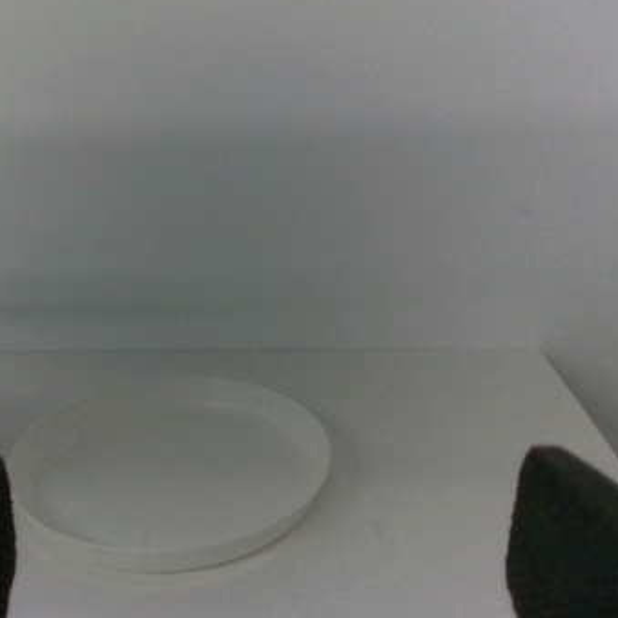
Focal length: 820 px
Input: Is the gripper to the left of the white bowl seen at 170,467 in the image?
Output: no
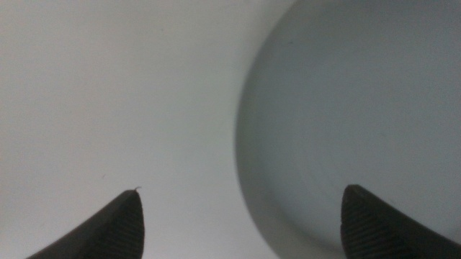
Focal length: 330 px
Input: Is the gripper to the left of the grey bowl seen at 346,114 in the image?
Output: yes
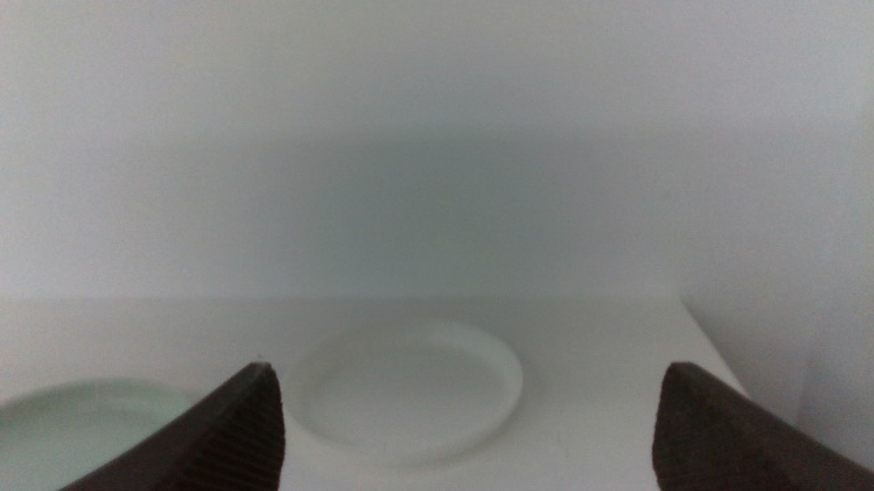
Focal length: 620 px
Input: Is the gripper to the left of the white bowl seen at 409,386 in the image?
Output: no
